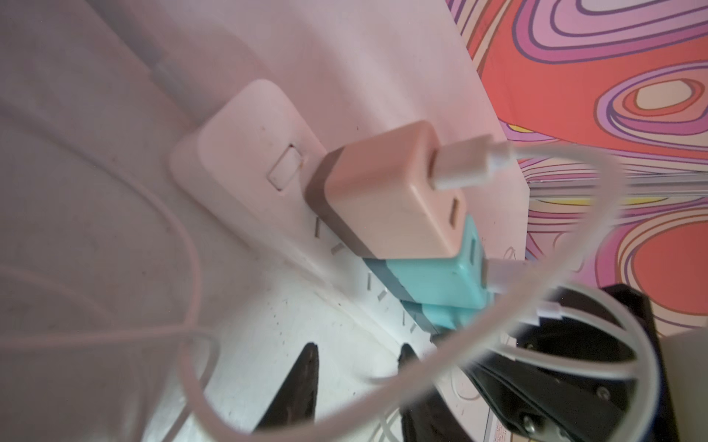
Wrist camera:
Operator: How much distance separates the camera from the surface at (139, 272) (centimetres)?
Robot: Approximately 7.9 cm
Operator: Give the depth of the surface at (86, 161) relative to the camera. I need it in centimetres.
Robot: Approximately 7.0 cm
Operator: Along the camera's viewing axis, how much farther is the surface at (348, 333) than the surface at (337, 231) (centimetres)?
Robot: Approximately 5.0 cm
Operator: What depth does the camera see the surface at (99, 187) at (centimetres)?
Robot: Approximately 7.2 cm
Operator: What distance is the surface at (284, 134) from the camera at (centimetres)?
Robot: Approximately 8.9 cm
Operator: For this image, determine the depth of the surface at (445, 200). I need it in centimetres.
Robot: Approximately 8.0 cm
